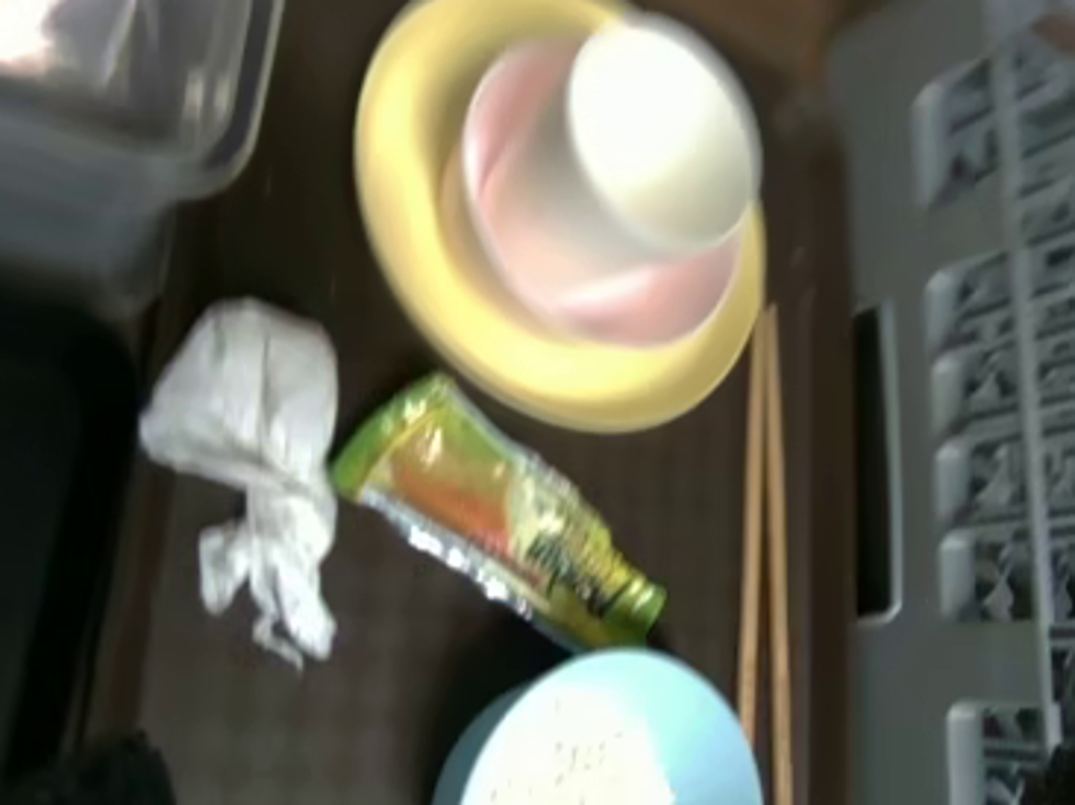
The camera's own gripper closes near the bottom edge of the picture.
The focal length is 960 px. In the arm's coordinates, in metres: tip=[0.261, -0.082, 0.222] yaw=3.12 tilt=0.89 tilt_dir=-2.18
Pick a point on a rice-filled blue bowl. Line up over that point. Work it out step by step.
Rice-filled blue bowl: at (662, 691)
Going straight down, the gripper lands at: (159, 712)
Gap right in the picture ≈ 0.157 m
Gap up in the picture ≈ 0.007 m
Picture right, in the arm's axes = (cos(yaw), sin(yaw)) = (cos(3.12), sin(3.12)) = (-1.000, 0.022)
Picture up, in the arm's axes = (-sin(yaw), cos(yaw)) = (-0.022, -1.000)
Move = gap right × picture right + gap up × picture up = 0.157 × (-1.000, 0.022) + 0.007 × (-0.022, -1.000) = (-0.157, -0.004) m
Target = tip + move = (0.261, -0.082) + (-0.157, -0.004) = (0.104, -0.086) m
Length of the move = √((-0.157)² + (-0.004)²) = 0.157 m
Lined up before the move (within 0.02 m)? 0.157 ≥ 0.02, so no
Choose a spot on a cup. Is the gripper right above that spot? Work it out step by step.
Cup: at (635, 163)
Going straight down, the gripper lands at: (159, 712)
Gap right in the picture ≈ 0.106 m
Gap up in the picture ≈ 0.172 m
Picture right, in the arm's axes = (cos(yaw), sin(yaw)) = (cos(3.12), sin(3.12)) = (-1.000, 0.022)
Picture up, in the arm's axes = (-sin(yaw), cos(yaw)) = (-0.022, -1.000)
Move = gap right × picture right + gap up × picture up = 0.106 × (-1.000, 0.022) + 0.172 × (-0.022, -1.000) = (-0.110, -0.170) m
Target = tip + move = (0.261, -0.082) + (-0.110, -0.170) = (0.151, -0.252) m
Length of the move = √((-0.110)² + (-0.170)²) = 0.202 m
Lined up (within 0.02 m)? 0.202 ≥ 0.02, so no
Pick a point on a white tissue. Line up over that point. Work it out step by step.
White tissue: at (242, 406)
Going straight down, the gripper lands at: (159, 712)
Gap right in the picture ≈ 0.007 m
Gap up in the picture ≈ 0.087 m
Picture right, in the arm's axes = (cos(yaw), sin(yaw)) = (cos(3.12), sin(3.12)) = (-1.000, 0.022)
Picture up, in the arm's axes = (-sin(yaw), cos(yaw)) = (-0.022, -1.000)
Move = gap right × picture right + gap up × picture up = 0.007 × (-1.000, 0.022) + 0.087 × (-0.022, -1.000) = (-0.009, -0.087) m
Target = tip + move = (0.261, -0.082) + (-0.009, -0.087) = (0.252, -0.169) m
Length of the move = √((-0.009)² + (-0.087)²) = 0.087 m
Lined up before the move (within 0.02 m)? 0.087 ≥ 0.02, so no
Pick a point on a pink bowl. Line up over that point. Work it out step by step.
Pink bowl: at (641, 304)
Going straight down, the gripper lands at: (159, 712)
Gap right in the picture ≈ 0.138 m
Gap up in the picture ≈ 0.145 m
Picture right, in the arm's axes = (cos(yaw), sin(yaw)) = (cos(3.12), sin(3.12)) = (-1.000, 0.022)
Picture up, in the arm's axes = (-sin(yaw), cos(yaw)) = (-0.022, -1.000)
Move = gap right × picture right + gap up × picture up = 0.138 × (-1.000, 0.022) + 0.145 × (-0.022, -1.000) = (-0.141, -0.142) m
Target = tip + move = (0.261, -0.082) + (-0.141, -0.142) = (0.120, -0.224) m
Length of the move = √((-0.141)² + (-0.142)²) = 0.200 m
Lined up before the move (within 0.02 m)? 0.200 ≥ 0.02, so no
